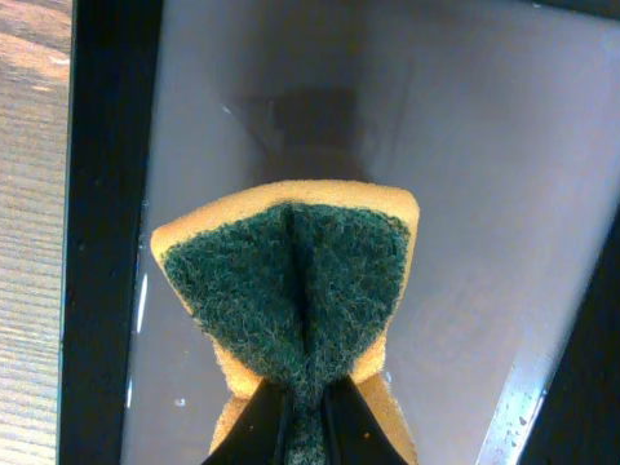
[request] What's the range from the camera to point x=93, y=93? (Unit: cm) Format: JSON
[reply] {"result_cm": 11.4}
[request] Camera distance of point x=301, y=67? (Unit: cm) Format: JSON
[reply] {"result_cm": 14.3}
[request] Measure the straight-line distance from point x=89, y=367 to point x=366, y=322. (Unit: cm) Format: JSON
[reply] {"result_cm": 10.8}
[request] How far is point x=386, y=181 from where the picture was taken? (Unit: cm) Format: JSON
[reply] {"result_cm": 15.3}
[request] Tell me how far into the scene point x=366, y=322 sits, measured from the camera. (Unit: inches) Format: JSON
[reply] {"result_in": 3.4}
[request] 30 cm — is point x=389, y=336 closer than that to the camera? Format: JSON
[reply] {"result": true}
